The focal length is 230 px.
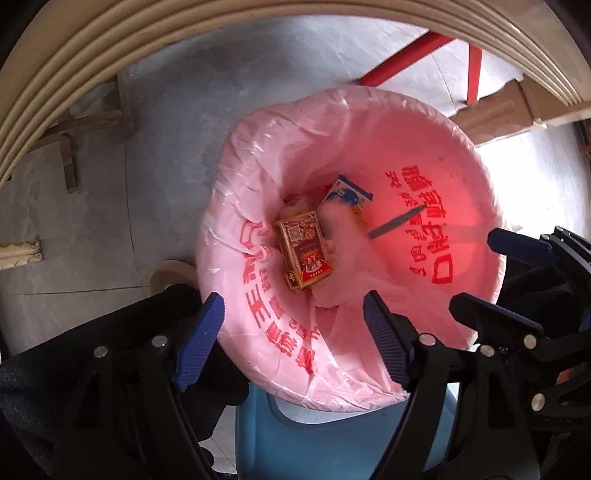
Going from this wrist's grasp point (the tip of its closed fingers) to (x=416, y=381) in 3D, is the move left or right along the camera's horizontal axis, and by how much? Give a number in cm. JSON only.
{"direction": "right", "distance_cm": 4.1}

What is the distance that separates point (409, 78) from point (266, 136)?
50.0cm

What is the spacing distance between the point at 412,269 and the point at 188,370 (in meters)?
0.275

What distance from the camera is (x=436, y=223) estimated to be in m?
0.223

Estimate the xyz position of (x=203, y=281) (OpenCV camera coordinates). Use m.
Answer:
(-0.057, 0.027, 0.130)

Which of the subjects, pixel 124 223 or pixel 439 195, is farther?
pixel 124 223

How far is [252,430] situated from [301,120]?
0.361m

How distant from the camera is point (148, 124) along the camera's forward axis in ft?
1.204

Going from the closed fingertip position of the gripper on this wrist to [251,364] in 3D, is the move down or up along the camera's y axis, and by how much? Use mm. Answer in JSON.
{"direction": "down", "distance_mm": 54}

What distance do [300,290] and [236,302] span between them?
151 millimetres

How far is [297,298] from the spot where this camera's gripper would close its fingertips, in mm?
161

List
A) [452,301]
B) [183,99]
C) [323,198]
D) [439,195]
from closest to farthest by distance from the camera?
[452,301] → [439,195] → [323,198] → [183,99]

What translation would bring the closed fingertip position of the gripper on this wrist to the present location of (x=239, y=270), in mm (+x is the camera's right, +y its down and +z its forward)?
(-43, -10, 43)

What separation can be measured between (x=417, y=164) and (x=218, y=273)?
202 mm

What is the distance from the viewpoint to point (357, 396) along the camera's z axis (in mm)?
154

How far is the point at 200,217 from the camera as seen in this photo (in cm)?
39.5

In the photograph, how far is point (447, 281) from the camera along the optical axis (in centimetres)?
20.7

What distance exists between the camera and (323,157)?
0.206 meters

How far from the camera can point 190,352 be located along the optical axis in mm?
72

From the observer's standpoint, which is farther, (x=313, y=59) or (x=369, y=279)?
(x=313, y=59)

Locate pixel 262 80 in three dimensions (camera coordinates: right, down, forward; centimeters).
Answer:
(-6.6, -31.8, 37.5)

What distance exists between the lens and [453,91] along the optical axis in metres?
0.396

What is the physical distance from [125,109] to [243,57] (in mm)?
286

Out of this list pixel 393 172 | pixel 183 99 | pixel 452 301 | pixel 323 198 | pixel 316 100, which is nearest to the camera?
pixel 452 301

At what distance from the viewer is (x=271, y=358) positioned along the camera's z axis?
161mm

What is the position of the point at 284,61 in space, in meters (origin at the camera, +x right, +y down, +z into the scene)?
(-0.023, -0.370, 0.372)

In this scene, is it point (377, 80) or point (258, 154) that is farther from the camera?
point (377, 80)
